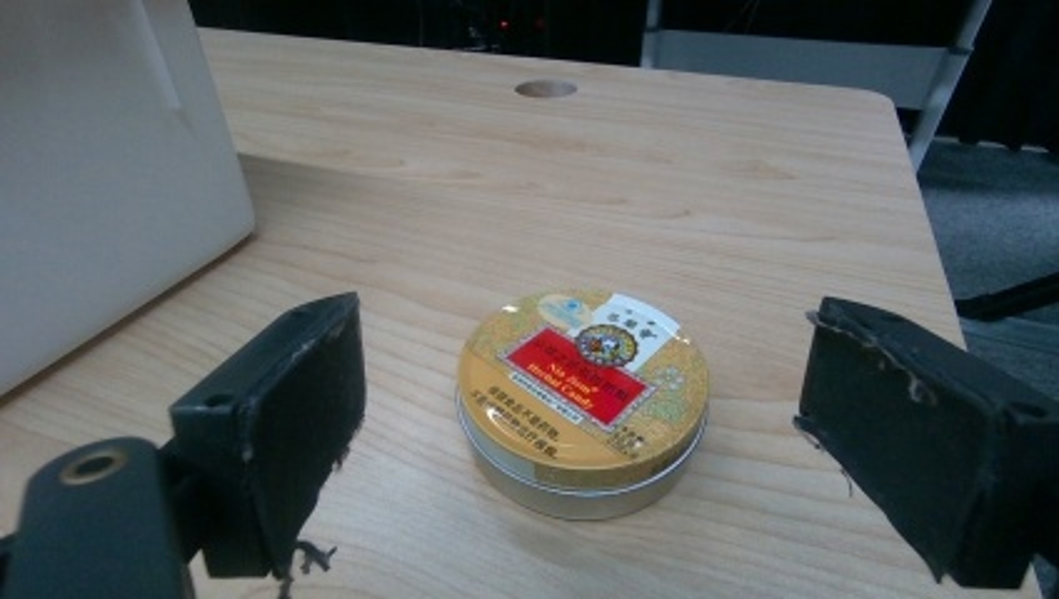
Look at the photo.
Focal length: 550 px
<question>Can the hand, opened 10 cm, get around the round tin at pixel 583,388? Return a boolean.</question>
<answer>true</answer>
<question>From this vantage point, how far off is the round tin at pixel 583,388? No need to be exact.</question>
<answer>15 cm</answer>
